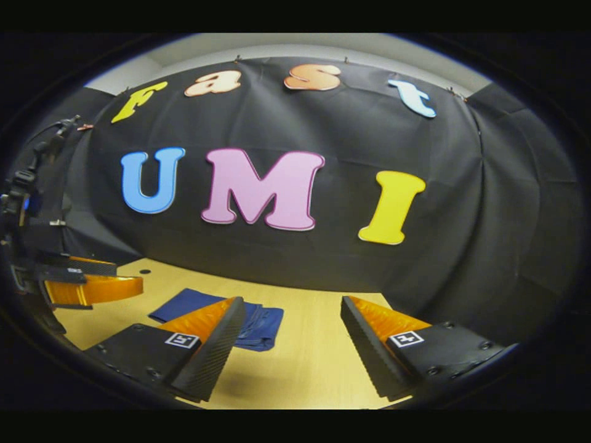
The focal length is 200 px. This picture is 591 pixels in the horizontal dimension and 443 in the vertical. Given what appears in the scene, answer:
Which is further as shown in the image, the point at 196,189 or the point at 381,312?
the point at 196,189

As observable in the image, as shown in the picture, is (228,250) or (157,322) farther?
(228,250)

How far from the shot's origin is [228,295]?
676 millimetres

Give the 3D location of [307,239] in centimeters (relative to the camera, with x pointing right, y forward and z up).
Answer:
(4.0, 64.4, -6.5)

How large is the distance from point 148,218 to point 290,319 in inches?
27.73

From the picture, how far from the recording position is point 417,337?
6.7 centimetres

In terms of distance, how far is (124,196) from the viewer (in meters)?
0.597

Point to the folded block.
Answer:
(185, 306)

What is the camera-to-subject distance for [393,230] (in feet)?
1.999

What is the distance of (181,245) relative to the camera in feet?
2.222

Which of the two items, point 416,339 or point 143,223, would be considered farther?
point 143,223

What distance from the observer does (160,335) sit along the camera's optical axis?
0.213 feet

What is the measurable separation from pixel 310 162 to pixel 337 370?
65.5 centimetres

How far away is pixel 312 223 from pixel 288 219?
77 mm

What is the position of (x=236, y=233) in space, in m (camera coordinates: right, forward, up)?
(-0.201, 0.650, -0.046)

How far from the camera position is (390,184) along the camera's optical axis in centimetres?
56.2

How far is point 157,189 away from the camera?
0.625 meters

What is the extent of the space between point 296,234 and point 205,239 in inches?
13.25
